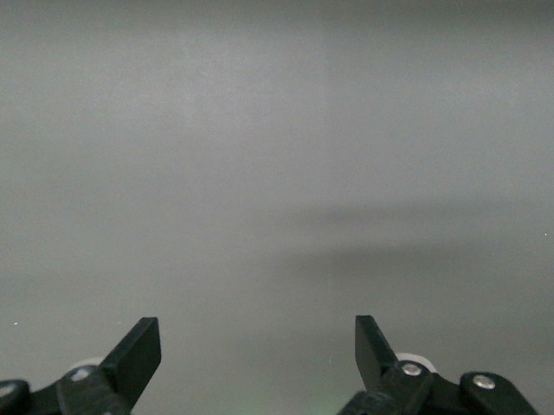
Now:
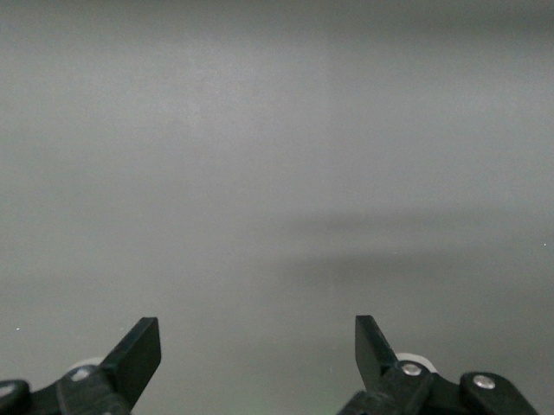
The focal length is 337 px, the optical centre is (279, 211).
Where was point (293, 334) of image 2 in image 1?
[291, 326]
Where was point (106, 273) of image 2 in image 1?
[103, 267]
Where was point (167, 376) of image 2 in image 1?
[166, 370]
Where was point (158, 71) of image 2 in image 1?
[152, 61]
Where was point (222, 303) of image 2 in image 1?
[220, 296]
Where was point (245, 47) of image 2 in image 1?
[240, 36]
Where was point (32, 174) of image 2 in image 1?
[25, 167]
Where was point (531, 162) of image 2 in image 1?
[532, 151]
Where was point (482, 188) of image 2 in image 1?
[482, 178]
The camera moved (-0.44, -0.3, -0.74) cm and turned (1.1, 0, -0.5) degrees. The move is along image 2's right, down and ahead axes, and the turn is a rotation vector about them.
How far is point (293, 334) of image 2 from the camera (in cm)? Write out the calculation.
In image 1: (291, 326)
Lens distortion: small
Without the rotation = (291, 326) rotated by (-1.1, 0, 0.5) degrees = (290, 333)
Parallax in x = 290 − 293 = -3 px, too small to triangulate
Depth by eye ≈ 60.5 cm
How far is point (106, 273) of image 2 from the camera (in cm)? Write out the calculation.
In image 1: (103, 267)
Lens distortion: small
Without the rotation = (103, 267) rotated by (-1.1, 0, 0.5) degrees = (102, 272)
Parallax in x = 102 − 106 = -4 px, too small to triangulate
Depth by eye ≈ 58.2 cm
